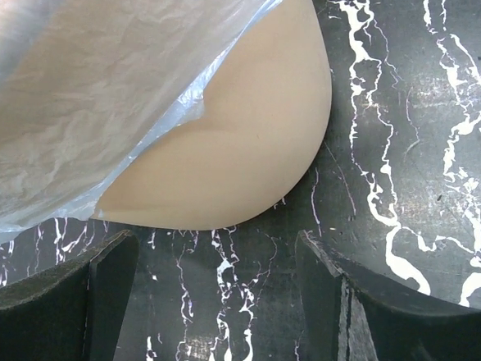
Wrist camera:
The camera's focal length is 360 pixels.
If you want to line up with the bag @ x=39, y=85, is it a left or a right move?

left

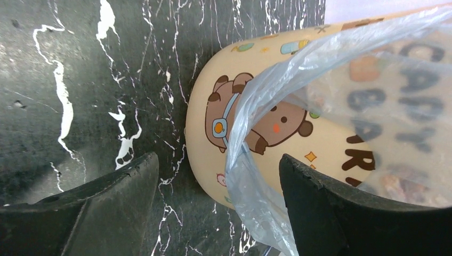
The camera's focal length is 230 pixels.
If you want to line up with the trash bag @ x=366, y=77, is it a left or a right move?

right

